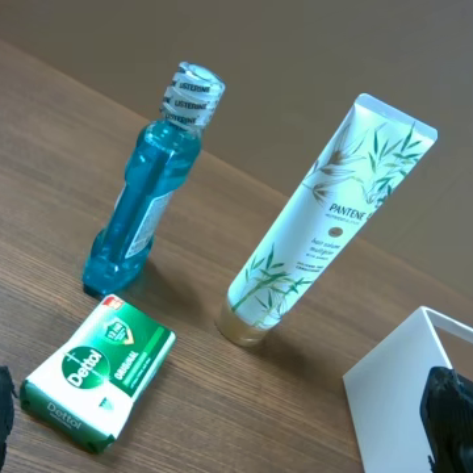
<question>Cropping steadily from the left border, which object starts losing pixels first: the blue mouthwash bottle at (x=164, y=153) or the white shampoo tube?
A. the blue mouthwash bottle
B. the white shampoo tube</question>
<answer>A</answer>
<question>Is the white shampoo tube inside a full-height crop that spans from the image's right edge to the gripper?
A. no
B. yes</question>
<answer>B</answer>
<question>If the blue mouthwash bottle at (x=164, y=153) gets towed away from the middle of the image, which side goes last, right or left?
A. left
B. right</question>
<answer>B</answer>
